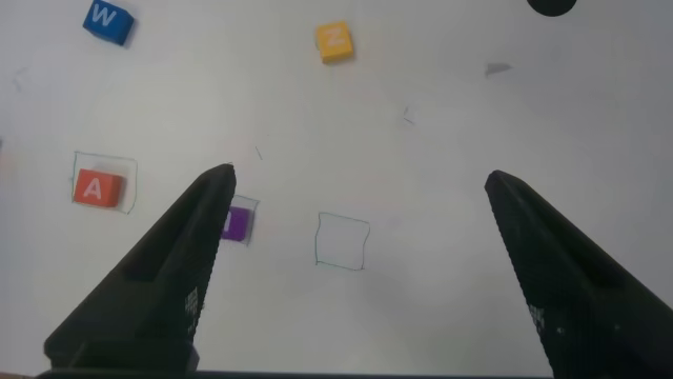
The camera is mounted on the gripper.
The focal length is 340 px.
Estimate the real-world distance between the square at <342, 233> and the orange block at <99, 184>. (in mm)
approx 222 mm

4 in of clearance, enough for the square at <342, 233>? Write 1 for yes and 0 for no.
1

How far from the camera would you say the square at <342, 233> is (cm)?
Maybe 32.8 cm.

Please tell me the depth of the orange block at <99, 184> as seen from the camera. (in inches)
Looks like 11.8 in.

